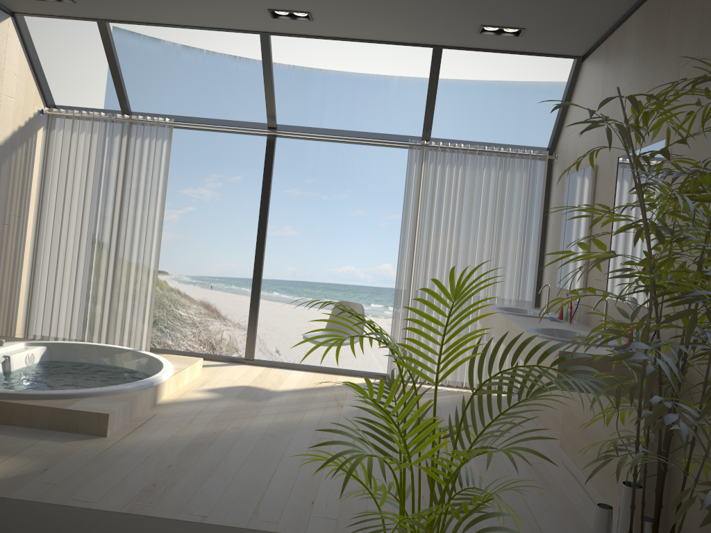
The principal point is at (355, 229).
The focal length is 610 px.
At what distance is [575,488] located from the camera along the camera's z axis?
321cm

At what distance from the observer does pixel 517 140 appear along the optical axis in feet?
49.6

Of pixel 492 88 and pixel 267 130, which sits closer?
pixel 267 130

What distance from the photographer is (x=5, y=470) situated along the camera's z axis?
2753 millimetres

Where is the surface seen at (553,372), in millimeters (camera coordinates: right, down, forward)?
(908, 656, 2825)

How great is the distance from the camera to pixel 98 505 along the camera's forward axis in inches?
98.5

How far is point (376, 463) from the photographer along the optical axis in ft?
10.8

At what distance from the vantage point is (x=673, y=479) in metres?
2.69

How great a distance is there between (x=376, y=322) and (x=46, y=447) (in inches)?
504

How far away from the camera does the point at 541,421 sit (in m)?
4.40

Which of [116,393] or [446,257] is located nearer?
[116,393]

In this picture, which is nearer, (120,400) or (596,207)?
(120,400)

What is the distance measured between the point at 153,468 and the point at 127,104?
11.7ft

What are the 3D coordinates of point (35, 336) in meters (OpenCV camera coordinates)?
(-2.84, 0.94, 5.44)

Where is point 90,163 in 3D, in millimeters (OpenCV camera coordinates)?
(-2358, -590, 5472)

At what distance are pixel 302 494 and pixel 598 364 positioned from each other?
1.46 metres

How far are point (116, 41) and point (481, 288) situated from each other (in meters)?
14.5

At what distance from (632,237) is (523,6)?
5.24 ft

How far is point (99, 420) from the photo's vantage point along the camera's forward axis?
3.30 meters

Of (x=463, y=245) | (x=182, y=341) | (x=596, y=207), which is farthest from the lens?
(x=182, y=341)

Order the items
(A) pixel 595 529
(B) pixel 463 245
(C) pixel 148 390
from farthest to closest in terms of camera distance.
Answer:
(B) pixel 463 245, (C) pixel 148 390, (A) pixel 595 529

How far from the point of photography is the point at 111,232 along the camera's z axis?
17.8 feet

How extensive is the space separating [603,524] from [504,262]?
2798 millimetres
